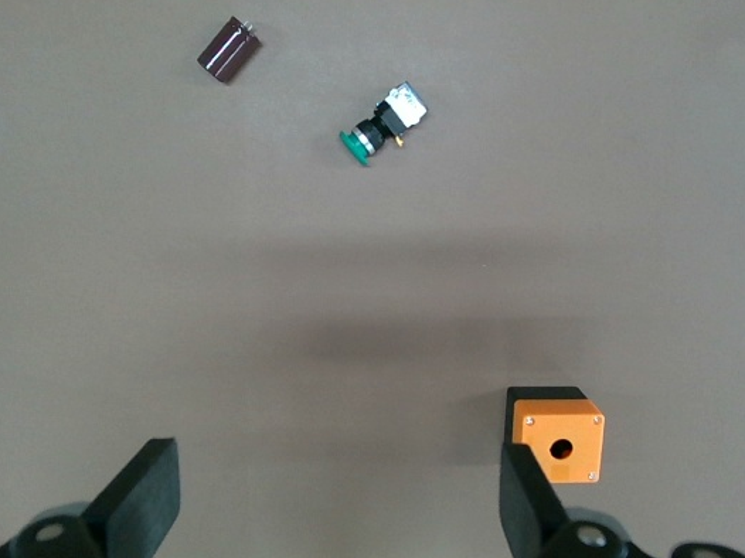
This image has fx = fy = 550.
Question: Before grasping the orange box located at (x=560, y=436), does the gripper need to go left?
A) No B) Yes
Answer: A)

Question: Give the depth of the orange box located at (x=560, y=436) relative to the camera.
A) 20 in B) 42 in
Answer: A)

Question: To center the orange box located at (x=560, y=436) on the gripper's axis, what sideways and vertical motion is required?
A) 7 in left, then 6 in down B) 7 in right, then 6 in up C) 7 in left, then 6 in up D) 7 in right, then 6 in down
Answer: D)

